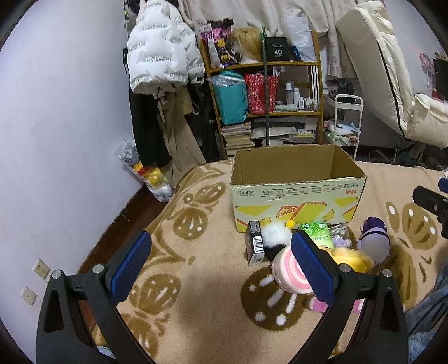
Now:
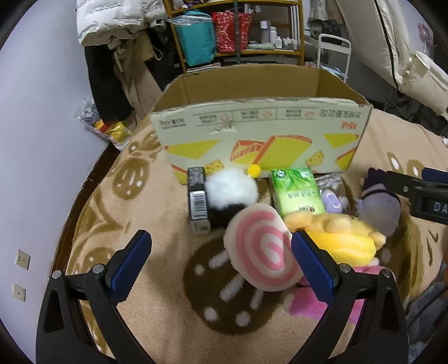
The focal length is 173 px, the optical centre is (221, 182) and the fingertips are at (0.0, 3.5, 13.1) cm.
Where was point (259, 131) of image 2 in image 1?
[296, 200]
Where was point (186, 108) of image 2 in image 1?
[256, 186]
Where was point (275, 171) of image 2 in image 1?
[303, 224]
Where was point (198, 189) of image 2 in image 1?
[257, 235]
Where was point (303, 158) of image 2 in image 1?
[321, 215]
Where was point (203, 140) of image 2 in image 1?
[262, 205]
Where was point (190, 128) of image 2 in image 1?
[256, 197]
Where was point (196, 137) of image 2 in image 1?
[258, 202]
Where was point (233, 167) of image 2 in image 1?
[277, 222]
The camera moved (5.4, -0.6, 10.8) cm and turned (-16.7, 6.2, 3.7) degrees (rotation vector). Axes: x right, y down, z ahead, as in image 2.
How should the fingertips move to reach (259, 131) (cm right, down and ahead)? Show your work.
In image 1: (296, 200)
Lens distortion: too large to triangulate
Depth: about 16.4 cm
Right of the camera: about 3.7 cm
Down from the camera: about -5.1 cm
Offset = (right, down, depth) - fingertips = (3.7, -5.1, 16.4) - (0.0, 3.5, 13.1) = (3.7, -8.6, 3.3) cm
Between the fingers? no
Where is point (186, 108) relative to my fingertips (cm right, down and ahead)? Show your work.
In image 1: (256, 186)
Lens distortion: small
Corrected for the turn = (256, 186) rotated by (16.7, -6.2, -3.7) degrees = (236, 133)
Disparity in x = 236 - 186 = 50 px
Pixels from centre = 236 - 221 = 15 px
Depth = (focal length * move right - pixels from centre * move ahead) / disparity = (173 * 5.4 - 15 * 10.8) / 50 = (934.2 - 162) / 50 = 772.2 / 50 = 15.4 cm
Right of the camera: about -3.4 cm
Down from the camera: about -7.1 cm
Offset = (right, down, depth) - fingertips = (-3.4, -7.1, 15.4) - (0.0, 3.5, 13.1) = (-3.4, -10.6, 2.3) cm
Between the fingers? no
